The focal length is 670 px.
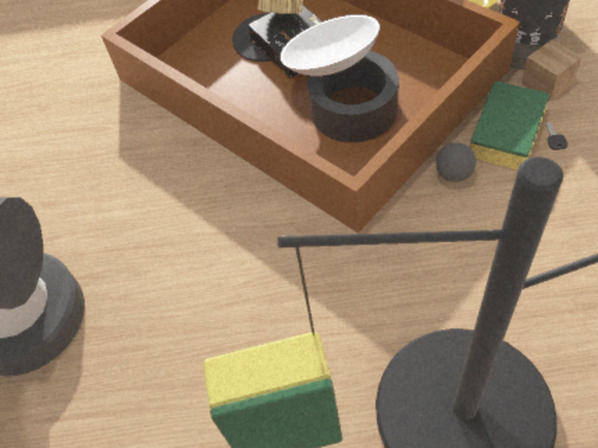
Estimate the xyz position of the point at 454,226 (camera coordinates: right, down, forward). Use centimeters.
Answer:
(16.4, 0.2, 71.2)

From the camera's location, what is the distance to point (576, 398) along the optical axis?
0.60 m

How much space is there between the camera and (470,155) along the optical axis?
0.71 m

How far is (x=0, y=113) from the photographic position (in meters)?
0.88

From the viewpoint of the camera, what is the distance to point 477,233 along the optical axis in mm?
347

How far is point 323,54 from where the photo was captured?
31.43 inches

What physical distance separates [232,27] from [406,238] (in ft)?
2.18

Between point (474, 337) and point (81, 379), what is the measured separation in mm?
394

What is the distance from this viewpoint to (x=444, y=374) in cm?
60.9

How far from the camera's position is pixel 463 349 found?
2.035 ft

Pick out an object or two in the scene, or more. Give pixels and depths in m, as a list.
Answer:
- gear [280, 2]: 0.829 m
- bowl [331, 45]: 0.807 m

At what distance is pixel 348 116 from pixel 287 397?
0.43 metres

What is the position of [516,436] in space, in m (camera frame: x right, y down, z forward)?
(0.185, 0.181, 0.573)

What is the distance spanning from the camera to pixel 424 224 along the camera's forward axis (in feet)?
2.35
